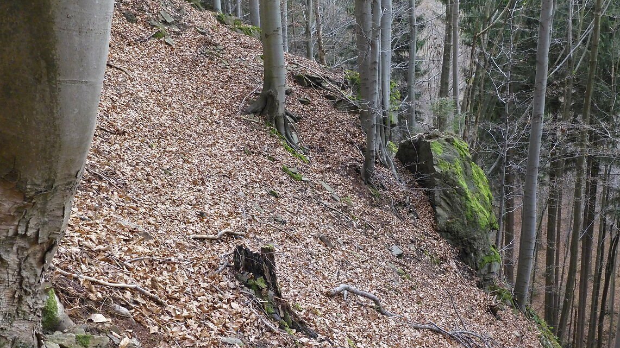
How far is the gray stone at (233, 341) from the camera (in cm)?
425.8
